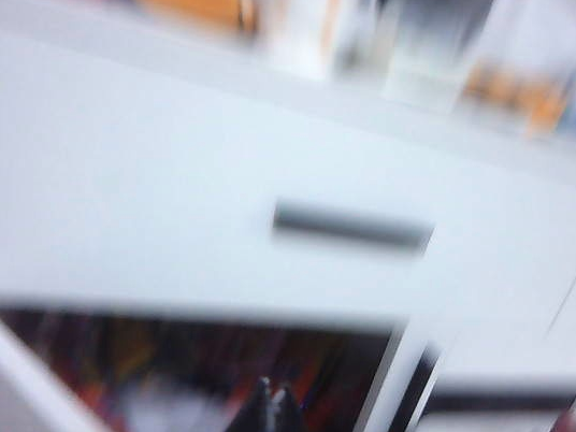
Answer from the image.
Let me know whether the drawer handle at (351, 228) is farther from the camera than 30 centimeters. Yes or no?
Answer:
Yes
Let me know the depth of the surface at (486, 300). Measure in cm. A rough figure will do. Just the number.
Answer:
52
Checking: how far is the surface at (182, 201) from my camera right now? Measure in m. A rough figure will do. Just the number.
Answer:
0.39
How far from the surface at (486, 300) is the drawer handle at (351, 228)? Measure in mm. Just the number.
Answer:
199
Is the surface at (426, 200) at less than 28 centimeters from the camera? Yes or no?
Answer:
No
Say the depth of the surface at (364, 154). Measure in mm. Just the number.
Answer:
411
